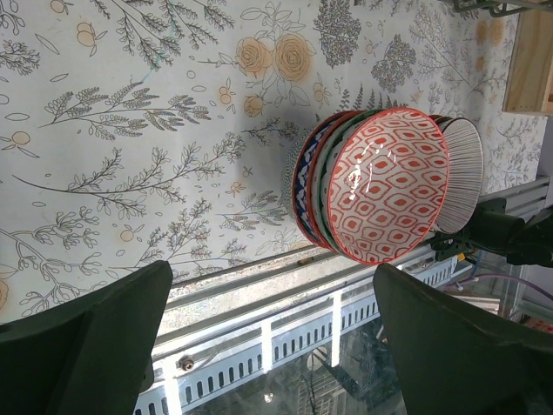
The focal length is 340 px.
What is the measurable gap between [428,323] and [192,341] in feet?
0.840

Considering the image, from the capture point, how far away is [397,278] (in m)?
0.119

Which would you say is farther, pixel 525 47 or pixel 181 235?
pixel 525 47

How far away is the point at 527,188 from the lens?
65.2 cm

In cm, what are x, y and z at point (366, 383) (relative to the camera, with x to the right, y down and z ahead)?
(12.8, 25.1, 47.4)

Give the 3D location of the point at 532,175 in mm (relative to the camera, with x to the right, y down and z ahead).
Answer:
(503, -63, 655)

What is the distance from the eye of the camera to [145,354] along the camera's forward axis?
0.122 meters

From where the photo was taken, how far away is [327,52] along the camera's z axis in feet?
1.045

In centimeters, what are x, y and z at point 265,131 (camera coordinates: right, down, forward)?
(-1.0, -6.7, 30.0)

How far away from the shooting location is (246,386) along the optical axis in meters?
0.349

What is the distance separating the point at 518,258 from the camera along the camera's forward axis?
17.77 inches

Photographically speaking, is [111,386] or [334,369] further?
[334,369]

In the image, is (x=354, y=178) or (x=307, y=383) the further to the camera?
(x=307, y=383)

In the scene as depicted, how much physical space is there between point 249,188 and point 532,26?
50.5cm

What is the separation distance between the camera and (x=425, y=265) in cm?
49.7

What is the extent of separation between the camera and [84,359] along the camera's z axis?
83 mm

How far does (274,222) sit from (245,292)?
0.241 ft

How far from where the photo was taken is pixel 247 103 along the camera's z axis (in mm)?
285

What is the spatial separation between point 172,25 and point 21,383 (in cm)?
24.1

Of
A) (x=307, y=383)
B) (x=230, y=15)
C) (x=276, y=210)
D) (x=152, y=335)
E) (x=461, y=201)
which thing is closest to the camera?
(x=152, y=335)

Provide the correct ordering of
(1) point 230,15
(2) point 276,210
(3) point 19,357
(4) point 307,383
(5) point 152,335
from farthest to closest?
(4) point 307,383, (2) point 276,210, (1) point 230,15, (5) point 152,335, (3) point 19,357

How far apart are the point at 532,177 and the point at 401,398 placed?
0.492 metres

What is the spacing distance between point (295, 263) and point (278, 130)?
0.448 ft
